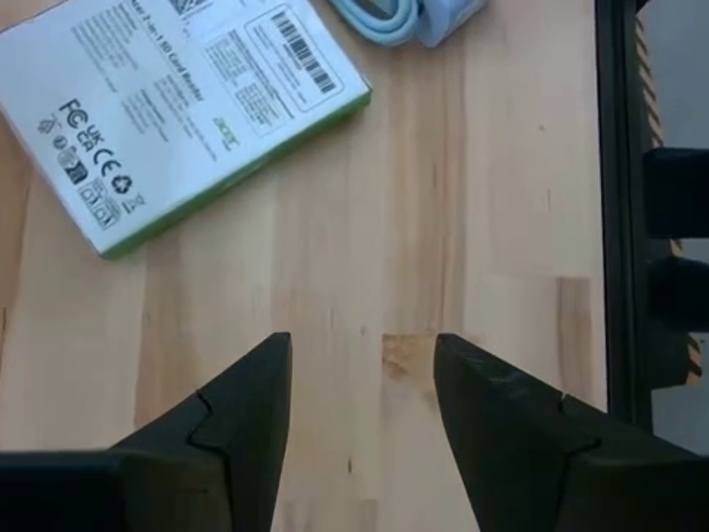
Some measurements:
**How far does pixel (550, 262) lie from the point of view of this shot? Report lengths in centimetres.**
~21.1 cm

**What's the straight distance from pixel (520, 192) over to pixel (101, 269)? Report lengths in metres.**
~0.175 m

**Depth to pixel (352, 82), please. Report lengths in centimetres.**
~19.2 cm

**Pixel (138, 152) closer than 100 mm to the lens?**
No

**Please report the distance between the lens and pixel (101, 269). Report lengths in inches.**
~6.9 in

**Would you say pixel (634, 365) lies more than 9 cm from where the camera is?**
Yes

